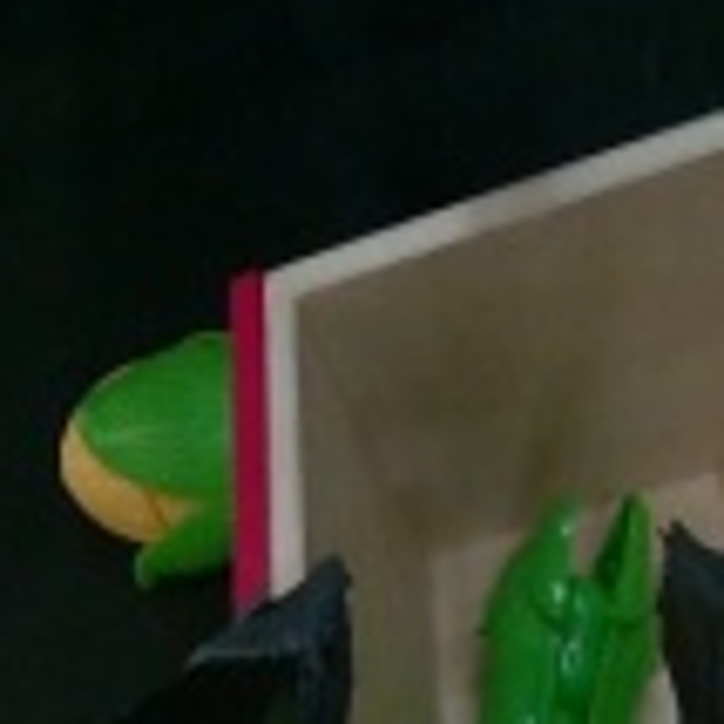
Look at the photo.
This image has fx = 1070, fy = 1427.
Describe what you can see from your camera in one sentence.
An open, pale-lined box with a pink outer side sits on a dark surface, with a shiny green object inside it, a green and yellow-orange object partly hidden beside it, and two dark gripper fingers at the bottom of the view.
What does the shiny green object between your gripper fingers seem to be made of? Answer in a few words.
Glossy plastic, it seems.
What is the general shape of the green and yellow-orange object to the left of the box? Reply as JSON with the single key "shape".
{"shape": "rounded"}
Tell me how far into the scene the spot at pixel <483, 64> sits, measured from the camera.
about 13.5 inches
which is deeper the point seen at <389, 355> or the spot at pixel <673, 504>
the spot at pixel <673, 504>
